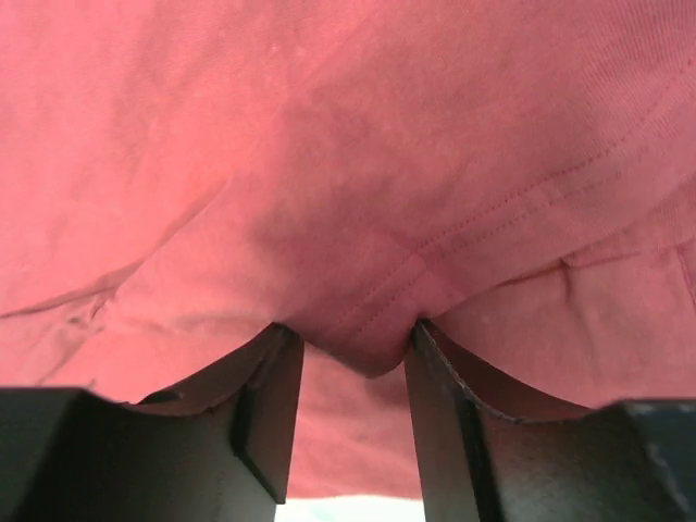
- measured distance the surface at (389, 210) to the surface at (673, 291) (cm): 8
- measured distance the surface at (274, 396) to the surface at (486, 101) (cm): 9
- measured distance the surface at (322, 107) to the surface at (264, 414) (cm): 9
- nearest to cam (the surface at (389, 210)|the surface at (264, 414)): surface at (264, 414)
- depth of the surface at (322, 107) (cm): 12
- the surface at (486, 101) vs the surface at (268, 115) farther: surface at (268, 115)
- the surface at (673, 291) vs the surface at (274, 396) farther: surface at (673, 291)
